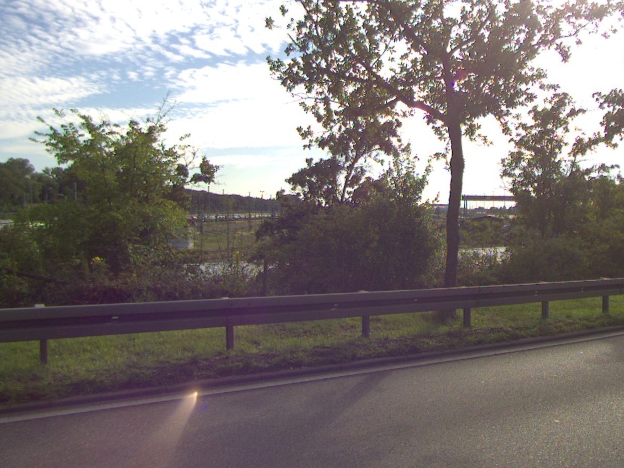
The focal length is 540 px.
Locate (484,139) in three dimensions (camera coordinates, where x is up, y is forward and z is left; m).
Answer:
(1.87, 11.17, -3.58)

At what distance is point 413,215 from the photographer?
13.0 m

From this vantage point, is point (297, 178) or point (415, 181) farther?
point (297, 178)

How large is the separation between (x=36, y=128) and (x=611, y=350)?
10.3m

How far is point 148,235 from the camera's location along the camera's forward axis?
1252cm

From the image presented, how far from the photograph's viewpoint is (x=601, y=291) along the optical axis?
10571 mm

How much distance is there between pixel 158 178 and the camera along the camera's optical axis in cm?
1145

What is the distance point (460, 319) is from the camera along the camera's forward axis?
8557 millimetres

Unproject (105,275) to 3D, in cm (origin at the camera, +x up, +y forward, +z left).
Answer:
(-72, 1006, 376)

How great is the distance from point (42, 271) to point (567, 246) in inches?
577

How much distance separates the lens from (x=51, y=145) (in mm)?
11254

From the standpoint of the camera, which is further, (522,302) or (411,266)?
(411,266)

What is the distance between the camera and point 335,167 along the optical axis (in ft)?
62.8

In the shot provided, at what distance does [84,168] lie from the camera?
1118 centimetres

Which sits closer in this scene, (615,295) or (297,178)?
(615,295)

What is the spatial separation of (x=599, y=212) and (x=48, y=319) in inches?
951

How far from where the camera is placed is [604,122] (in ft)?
49.4

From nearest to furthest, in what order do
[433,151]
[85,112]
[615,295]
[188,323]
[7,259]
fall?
[188,323] < [7,259] < [85,112] < [433,151] < [615,295]

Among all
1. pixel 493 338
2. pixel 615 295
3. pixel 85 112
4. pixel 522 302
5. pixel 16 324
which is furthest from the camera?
pixel 615 295

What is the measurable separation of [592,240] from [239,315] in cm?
1616

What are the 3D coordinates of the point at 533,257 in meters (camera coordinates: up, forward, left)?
(-0.63, 15.34, -6.33)

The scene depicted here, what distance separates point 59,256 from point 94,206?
6.88 ft

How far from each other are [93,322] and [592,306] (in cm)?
929
